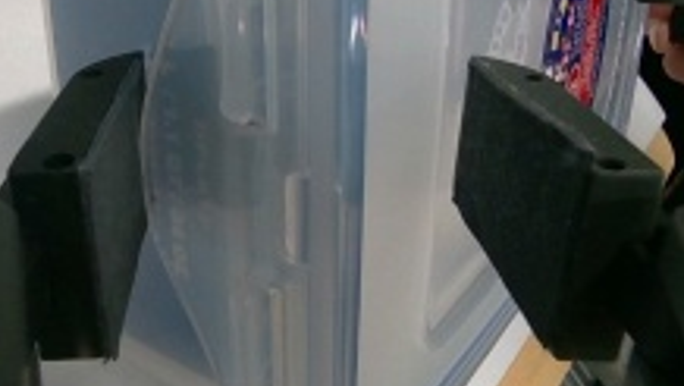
Tell me the distance from the viewpoint to the spot at pixel (x=343, y=127). No need to be exact.
94 millimeters
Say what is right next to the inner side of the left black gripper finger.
A clear, see-through plastic item with a curved edge is next to it.
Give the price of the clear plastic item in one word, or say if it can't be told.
Unknown
So is the spot at pixel (x=174, y=145) further from the camera than 200 millimeters, would you say? (yes/no)
No
What's the depth of the spot at pixel (x=550, y=315) in this frame? No need to be exact.
88 millimeters
Is the camera closer to the spot at pixel (x=4, y=70) than to the spot at (x=224, y=205)? (yes/no)
No
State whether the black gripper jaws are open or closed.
The black gripper jaws are open.
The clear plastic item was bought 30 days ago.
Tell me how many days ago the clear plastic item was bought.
The clear plastic item was bought 30 days ago.
